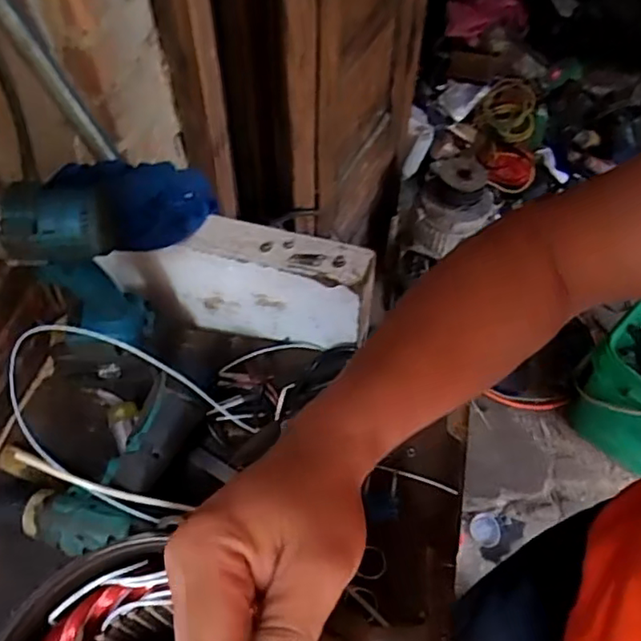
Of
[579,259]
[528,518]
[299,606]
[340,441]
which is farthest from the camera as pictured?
[528,518]

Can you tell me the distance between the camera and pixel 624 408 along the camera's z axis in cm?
120.8

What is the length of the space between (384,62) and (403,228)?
0.442 metres

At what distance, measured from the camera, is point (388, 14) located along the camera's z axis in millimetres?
1064

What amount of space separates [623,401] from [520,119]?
2.850 ft

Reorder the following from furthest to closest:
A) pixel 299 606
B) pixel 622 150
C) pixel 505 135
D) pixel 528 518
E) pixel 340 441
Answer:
pixel 622 150, pixel 505 135, pixel 528 518, pixel 340 441, pixel 299 606

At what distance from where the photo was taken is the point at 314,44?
87.9 cm

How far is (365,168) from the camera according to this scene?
4.238ft

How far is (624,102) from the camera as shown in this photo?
1849 millimetres

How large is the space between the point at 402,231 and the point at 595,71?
0.904 m

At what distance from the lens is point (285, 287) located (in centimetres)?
62.3

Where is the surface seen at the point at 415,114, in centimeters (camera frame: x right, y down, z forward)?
(24.5, -53.1, 152.0)

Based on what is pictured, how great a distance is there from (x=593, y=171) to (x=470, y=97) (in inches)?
16.03

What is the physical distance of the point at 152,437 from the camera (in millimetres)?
538

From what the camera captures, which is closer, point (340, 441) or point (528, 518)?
point (340, 441)

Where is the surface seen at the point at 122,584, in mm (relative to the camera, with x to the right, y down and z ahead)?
(-119, 159, 353)

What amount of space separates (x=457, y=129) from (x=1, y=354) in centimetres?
129.6

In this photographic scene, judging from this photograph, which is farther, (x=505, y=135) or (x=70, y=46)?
(x=505, y=135)

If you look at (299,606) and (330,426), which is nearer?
(299,606)

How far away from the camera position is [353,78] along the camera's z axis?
1.050 m

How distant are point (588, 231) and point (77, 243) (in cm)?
38.3

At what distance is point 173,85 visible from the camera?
30.98 inches

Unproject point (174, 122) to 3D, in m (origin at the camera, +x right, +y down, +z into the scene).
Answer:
(-0.208, -0.281, 0.836)
